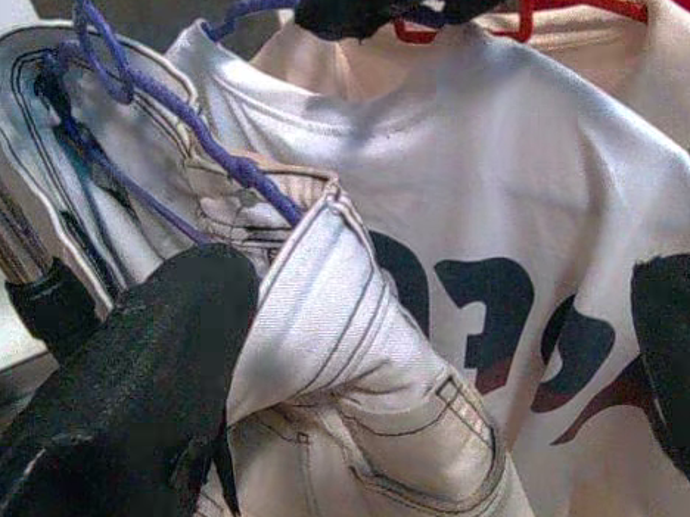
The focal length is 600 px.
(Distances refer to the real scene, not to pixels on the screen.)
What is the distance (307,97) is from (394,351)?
6.50 inches

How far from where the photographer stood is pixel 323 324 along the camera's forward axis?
185 mm

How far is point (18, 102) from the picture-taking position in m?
0.301

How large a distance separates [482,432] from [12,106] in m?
0.267

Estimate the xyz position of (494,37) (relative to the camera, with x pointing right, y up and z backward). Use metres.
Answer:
(0.069, 0.102, -0.266)

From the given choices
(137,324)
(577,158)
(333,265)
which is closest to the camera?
(137,324)

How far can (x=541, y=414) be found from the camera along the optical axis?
0.336 meters

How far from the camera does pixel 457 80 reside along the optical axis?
10.86 inches

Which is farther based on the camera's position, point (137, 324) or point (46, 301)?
point (46, 301)

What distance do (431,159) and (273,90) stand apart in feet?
0.309

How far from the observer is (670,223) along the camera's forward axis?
0.238 metres

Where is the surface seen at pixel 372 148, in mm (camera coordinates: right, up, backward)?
(15, 57, -308)

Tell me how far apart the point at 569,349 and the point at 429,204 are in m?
0.103

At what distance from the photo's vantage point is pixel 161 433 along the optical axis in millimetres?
72

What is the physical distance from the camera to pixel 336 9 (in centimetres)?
23.1

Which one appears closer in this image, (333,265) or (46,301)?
(333,265)

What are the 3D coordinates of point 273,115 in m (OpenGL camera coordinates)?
(-0.038, 0.077, -0.324)

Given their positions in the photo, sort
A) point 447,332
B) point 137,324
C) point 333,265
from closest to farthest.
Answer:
point 137,324 < point 333,265 < point 447,332

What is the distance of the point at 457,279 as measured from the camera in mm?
326

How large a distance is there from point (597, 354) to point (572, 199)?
79 millimetres

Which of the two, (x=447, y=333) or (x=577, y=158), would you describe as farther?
(x=447, y=333)

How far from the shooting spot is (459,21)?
229 millimetres

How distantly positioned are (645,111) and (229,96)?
0.707ft
